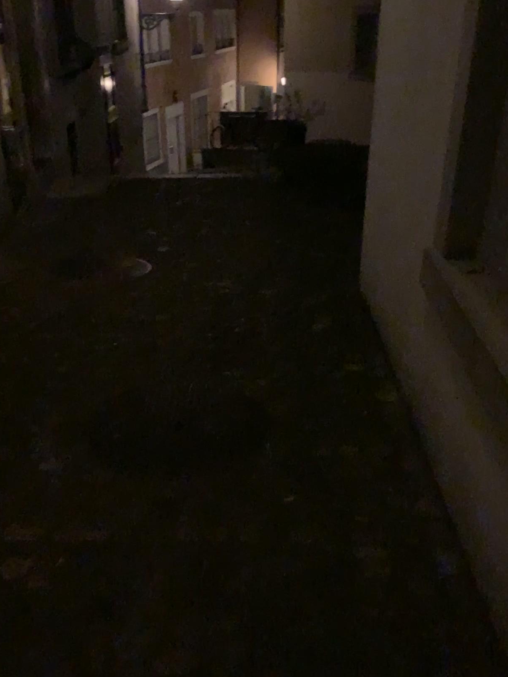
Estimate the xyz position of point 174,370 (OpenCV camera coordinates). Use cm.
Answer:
(-36, 15, 305)

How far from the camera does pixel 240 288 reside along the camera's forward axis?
4183 mm

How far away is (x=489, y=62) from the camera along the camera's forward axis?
1.94 metres

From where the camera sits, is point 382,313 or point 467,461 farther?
point 382,313

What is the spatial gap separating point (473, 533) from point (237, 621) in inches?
25.9

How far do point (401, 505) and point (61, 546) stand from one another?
1.07 m

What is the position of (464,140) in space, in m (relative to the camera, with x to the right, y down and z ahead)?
(0.64, -0.61, 2.06)

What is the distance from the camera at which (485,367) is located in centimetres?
165

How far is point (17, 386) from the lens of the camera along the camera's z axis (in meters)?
2.87

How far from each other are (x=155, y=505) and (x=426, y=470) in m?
0.93

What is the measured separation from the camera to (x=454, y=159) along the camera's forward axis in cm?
209

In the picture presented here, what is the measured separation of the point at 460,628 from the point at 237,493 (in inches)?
32.6

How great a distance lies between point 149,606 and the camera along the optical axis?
5.71 ft

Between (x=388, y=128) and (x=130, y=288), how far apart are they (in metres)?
1.87

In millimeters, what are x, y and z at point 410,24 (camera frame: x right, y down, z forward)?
(637, -1278, 2737)

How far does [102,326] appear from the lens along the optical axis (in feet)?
11.6

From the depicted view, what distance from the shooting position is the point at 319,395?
2842mm

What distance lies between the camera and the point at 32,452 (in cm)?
243

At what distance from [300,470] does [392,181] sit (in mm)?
1458
